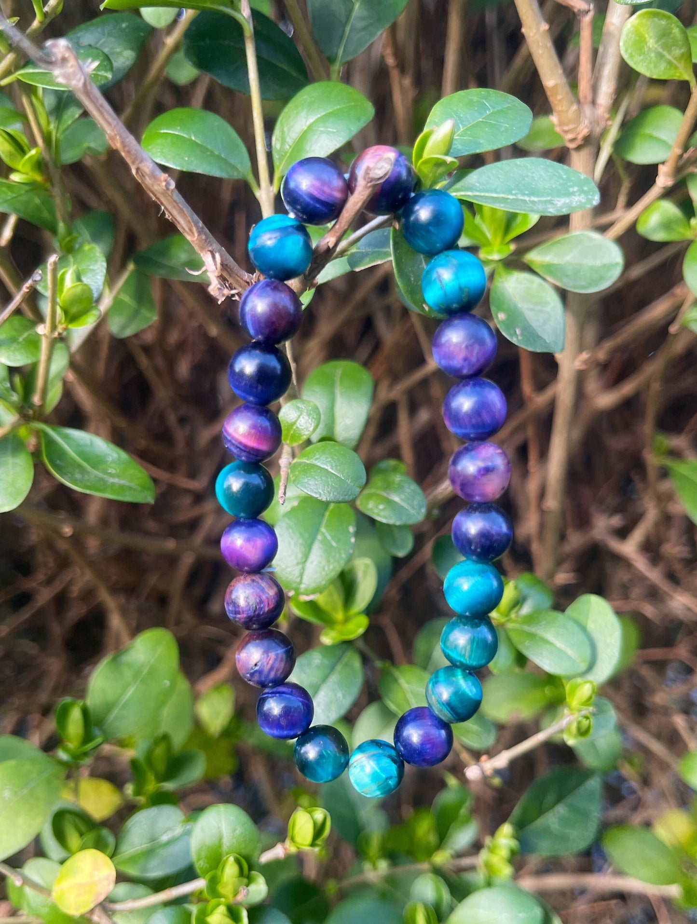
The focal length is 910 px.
What's the depth to the blue tiger eye bead @ (453, 282)? -> about 11.2 centimeters
Along its longest axis, how long is the green leaf @ (529, 186)? -> about 1.9 centimeters
For a two-finger grasp, how wide is the beaded bracelet @ (465, 473)? -> about 3.8 centimeters
How long would a straight line from the green leaf @ (529, 186) to the blue tiger eye bead @ (453, 282) be? -> about 1.6 centimeters
Tell me the distance from the viewpoint to the teal bead @ (473, 588). -> about 12.2 centimeters
